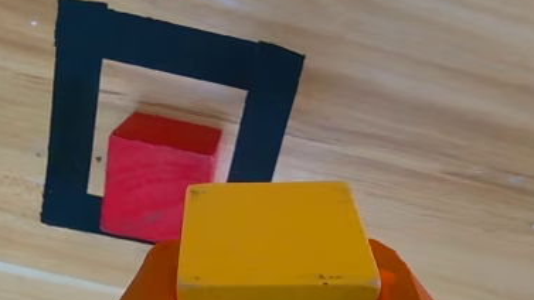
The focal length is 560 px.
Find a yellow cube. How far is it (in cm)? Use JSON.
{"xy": [276, 272], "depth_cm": 11.9}
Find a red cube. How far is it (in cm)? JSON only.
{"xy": [159, 153], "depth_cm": 20.1}
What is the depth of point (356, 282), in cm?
11.6
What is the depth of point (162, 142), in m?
0.205
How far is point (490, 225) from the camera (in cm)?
25.6
